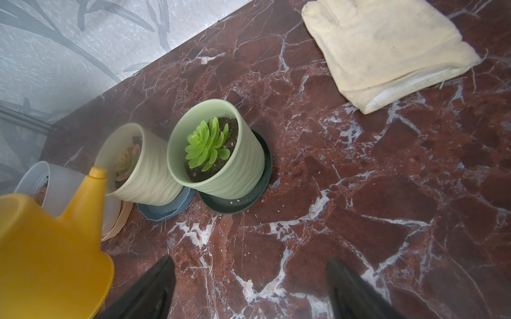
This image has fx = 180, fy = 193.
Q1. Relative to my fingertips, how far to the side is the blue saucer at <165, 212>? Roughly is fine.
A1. left: 6 in

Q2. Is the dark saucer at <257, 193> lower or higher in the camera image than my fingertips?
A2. higher

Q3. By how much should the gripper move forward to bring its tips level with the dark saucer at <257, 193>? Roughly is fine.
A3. 6 in

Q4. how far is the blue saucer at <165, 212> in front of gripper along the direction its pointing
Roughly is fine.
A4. 7 in

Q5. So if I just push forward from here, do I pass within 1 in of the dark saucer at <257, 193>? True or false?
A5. false

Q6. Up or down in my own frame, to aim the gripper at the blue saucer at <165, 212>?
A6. down

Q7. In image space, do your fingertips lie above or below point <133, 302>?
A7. above

